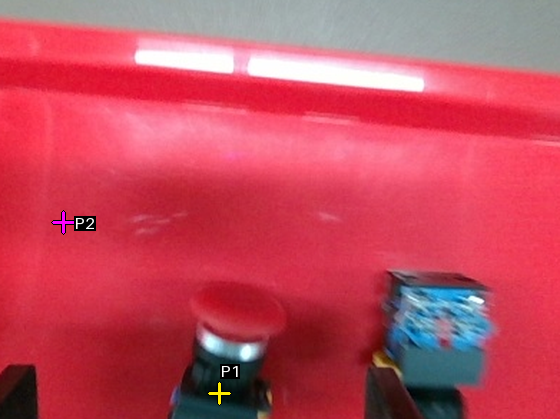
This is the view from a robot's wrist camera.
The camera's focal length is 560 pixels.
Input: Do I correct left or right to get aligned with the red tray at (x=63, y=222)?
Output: Left!
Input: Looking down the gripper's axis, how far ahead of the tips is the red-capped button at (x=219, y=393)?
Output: That'd be 1.8 inches.
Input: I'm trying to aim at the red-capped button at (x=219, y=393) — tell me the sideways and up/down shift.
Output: 0.1 inches to the right and 1.1 inches down in the end effector's frame.
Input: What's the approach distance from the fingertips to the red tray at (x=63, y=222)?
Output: 2.9 inches forward.
